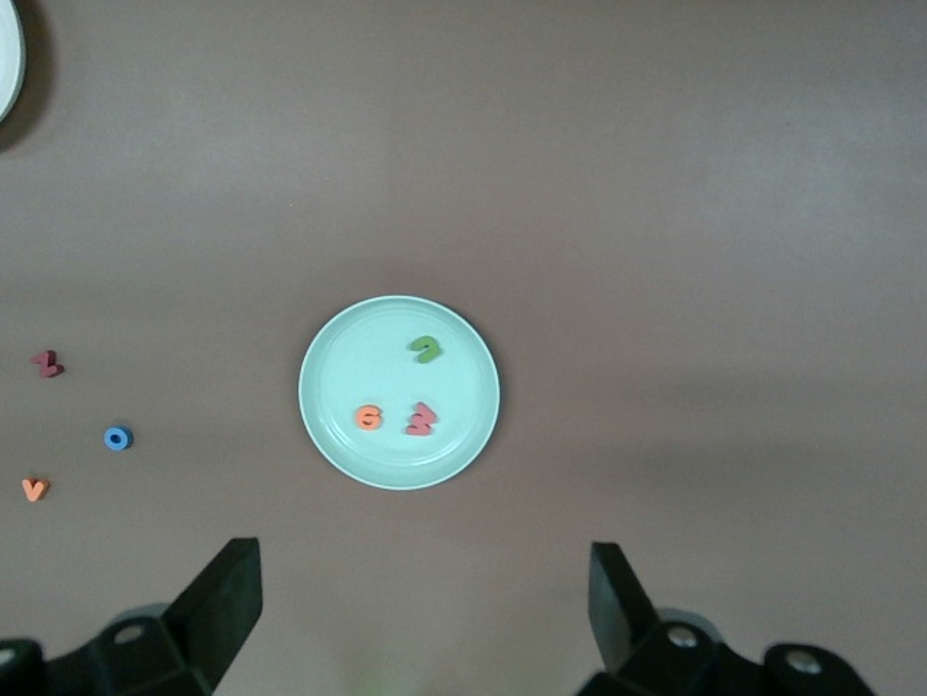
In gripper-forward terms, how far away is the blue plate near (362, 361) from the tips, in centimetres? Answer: 40.9 centimetres
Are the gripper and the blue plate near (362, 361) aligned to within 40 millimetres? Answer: no
